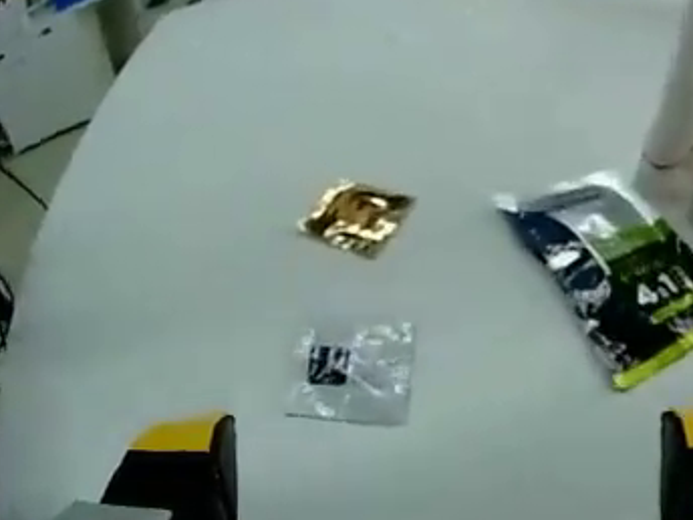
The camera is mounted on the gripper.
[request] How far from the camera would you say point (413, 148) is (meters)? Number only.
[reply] 0.348
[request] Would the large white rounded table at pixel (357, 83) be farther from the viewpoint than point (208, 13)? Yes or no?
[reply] no
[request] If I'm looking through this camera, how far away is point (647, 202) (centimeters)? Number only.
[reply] 26.7
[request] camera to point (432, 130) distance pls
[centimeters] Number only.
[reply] 36.4
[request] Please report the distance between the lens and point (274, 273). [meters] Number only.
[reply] 0.279
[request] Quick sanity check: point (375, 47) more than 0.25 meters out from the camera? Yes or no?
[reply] yes
